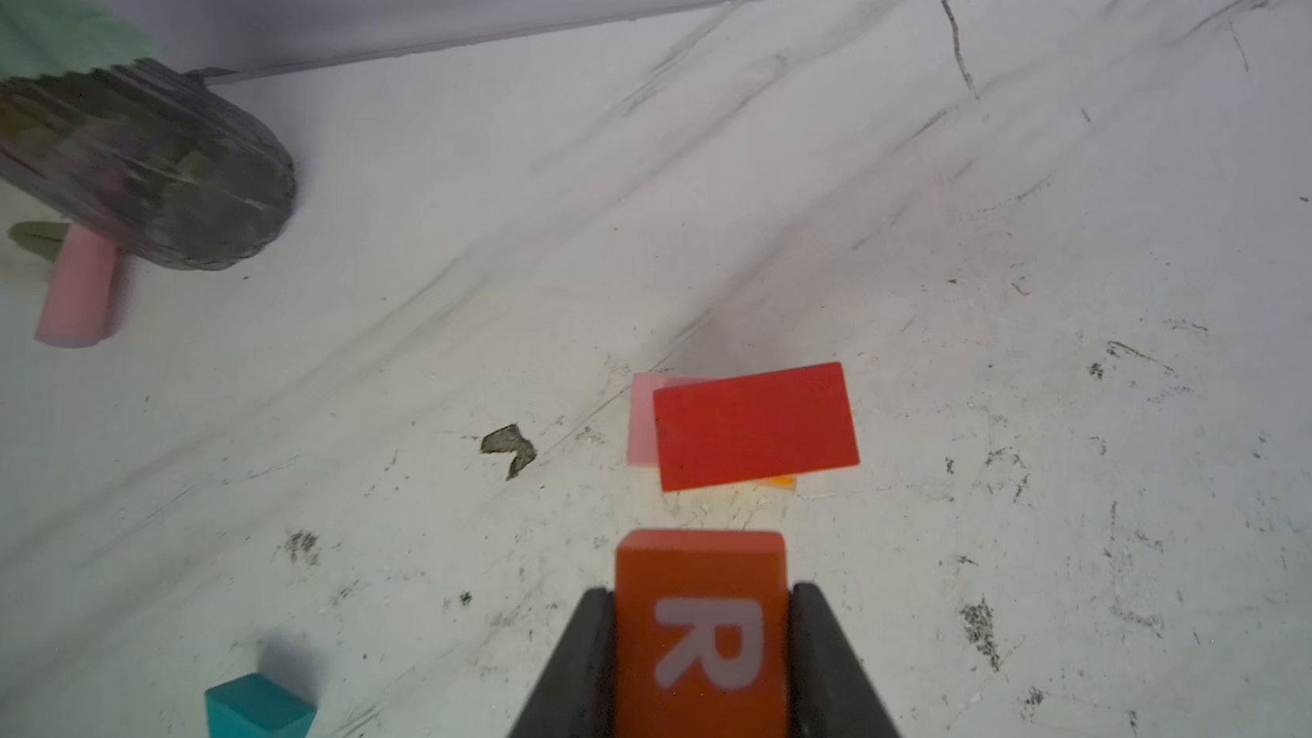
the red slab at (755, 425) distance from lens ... 16 cm
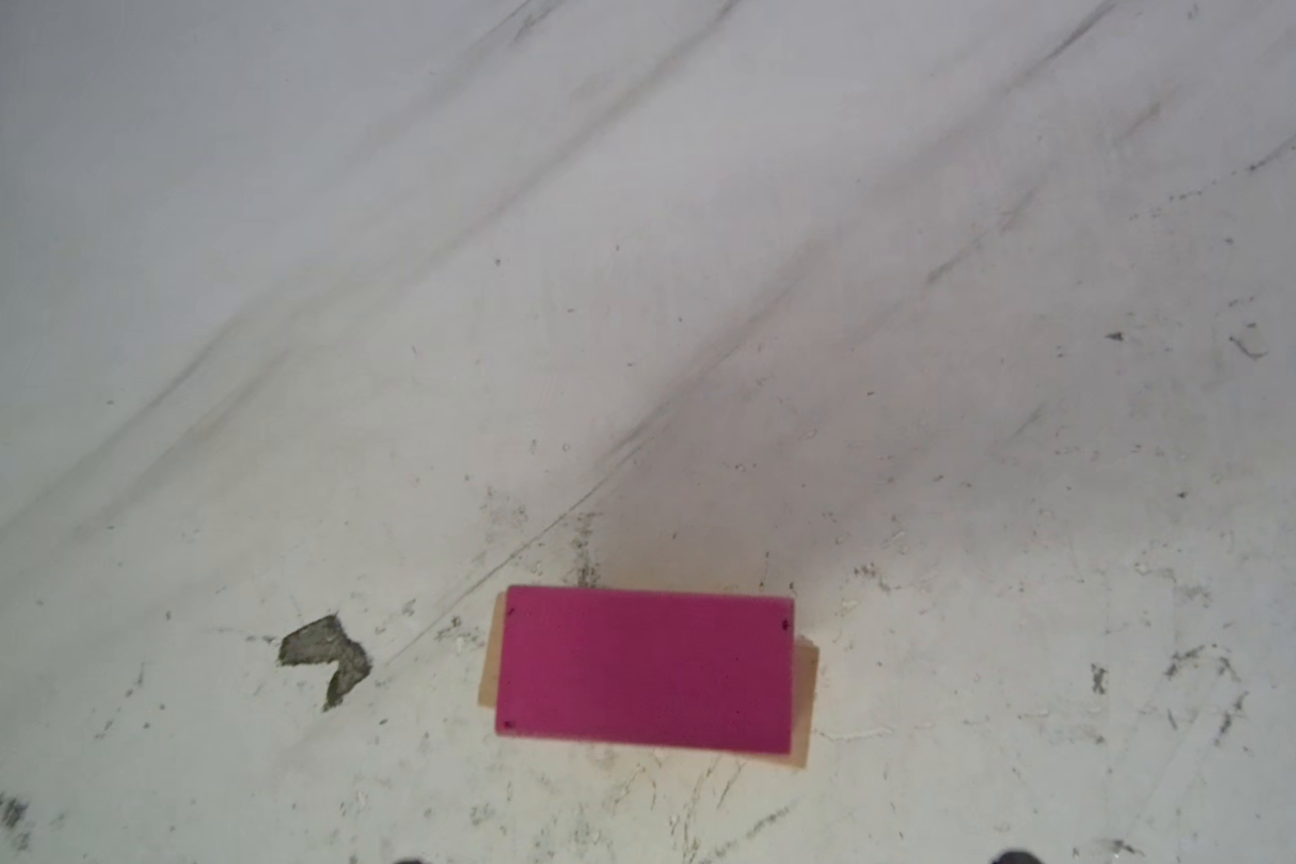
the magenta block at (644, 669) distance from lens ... 13 cm
